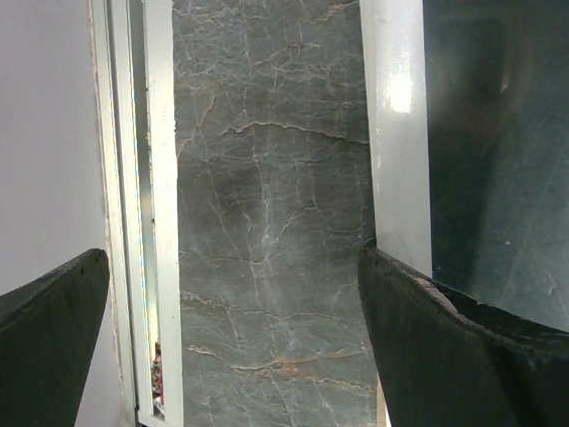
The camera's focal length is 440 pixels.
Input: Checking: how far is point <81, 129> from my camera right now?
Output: 22.9 centimetres
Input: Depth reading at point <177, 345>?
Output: 22.1 centimetres
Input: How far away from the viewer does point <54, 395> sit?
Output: 10.0 centimetres
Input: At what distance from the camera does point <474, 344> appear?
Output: 8.2 centimetres
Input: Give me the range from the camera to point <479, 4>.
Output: 11.8 centimetres
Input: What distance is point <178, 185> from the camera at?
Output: 17.5 centimetres
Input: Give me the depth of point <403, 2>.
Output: 12.3 centimetres
